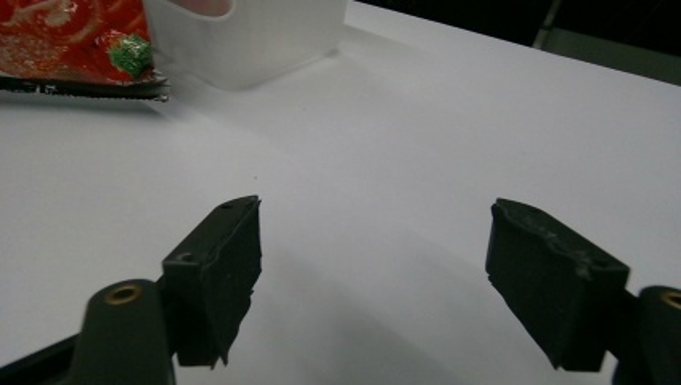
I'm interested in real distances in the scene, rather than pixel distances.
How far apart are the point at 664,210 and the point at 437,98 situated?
14.9 centimetres

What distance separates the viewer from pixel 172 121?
8.71 inches

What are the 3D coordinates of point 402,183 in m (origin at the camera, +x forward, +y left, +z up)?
(0.188, -0.034, 0.005)

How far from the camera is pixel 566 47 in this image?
141.3 centimetres

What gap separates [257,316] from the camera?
0.427 ft

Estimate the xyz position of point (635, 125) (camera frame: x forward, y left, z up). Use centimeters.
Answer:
(24.8, -21.2, 4.8)

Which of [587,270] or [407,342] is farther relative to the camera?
[407,342]

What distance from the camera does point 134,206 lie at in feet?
0.55

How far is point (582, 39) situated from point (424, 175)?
160.3 cm

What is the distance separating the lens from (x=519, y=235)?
84 mm

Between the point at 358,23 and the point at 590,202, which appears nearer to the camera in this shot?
the point at 590,202

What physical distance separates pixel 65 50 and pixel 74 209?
0.11m

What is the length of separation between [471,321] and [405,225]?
0.169 ft

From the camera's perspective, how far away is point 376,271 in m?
0.15

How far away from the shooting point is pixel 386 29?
0.36m

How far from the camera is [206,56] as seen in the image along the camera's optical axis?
233 millimetres

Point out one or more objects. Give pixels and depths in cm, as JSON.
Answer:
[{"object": "red packet", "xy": [73, 40], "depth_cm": 20.9}]

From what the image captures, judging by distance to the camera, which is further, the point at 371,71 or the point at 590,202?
the point at 371,71
